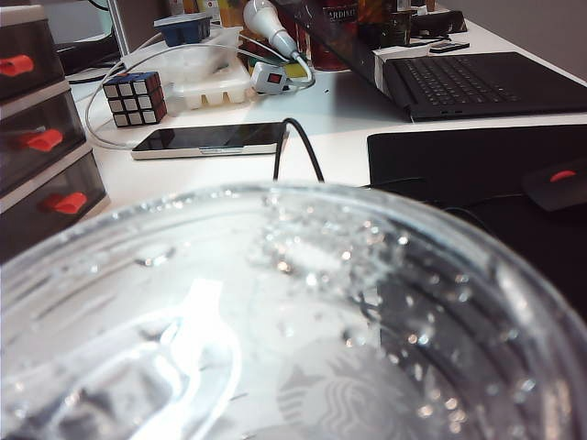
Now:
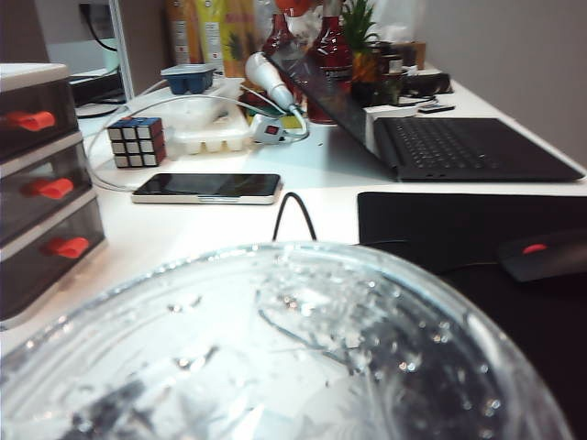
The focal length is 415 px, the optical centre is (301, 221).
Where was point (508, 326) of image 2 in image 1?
[538, 260]
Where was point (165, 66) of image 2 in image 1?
[158, 18]
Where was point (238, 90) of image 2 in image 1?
[237, 39]
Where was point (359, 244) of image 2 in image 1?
[368, 185]
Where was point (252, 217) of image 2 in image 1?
[257, 167]
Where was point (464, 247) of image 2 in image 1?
[485, 182]
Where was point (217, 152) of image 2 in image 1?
[219, 106]
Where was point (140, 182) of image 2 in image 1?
[140, 139]
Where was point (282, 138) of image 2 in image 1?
[287, 87]
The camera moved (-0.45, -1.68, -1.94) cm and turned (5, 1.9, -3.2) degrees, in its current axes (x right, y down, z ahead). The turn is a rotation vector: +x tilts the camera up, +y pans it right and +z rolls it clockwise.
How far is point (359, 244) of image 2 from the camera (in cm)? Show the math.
Match in image 1: (368, 185)
Lens distortion: small
Corrected for the turn = (368, 185) rotated by (-5, -1.9, 3.2) degrees = (355, 225)
Parallax in y = 225 - 244 = -19 px
Pixels from centre = 225 - 221 = 4 px
Depth = (focal length * move down - pixels from centre * move ahead) / parallax = (415 * (-1.68) - 4 * (-1.94)) / (-19) = (-697.2 - (-7.76)) / (-19) = -689.44 / (-19) = 36.3 cm
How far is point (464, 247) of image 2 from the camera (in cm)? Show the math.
Match in image 1: (485, 182)
Lens distortion: small
Corrected for the turn = (485, 182) rotated by (-5, -1.9, 3.2) degrees = (469, 228)
Parallax in y = 228 - 247 = -19 px
Pixels from centre = 228 - 221 = 7 px
Depth = (focal length * move down - pixels from centre * move ahead) / parallax = (415 * (-1.68) - 7 * (-1.94)) / (-19) = (-697.2 - (-13.58)) / (-19) = -683.62 / (-19) = 36.0 cm
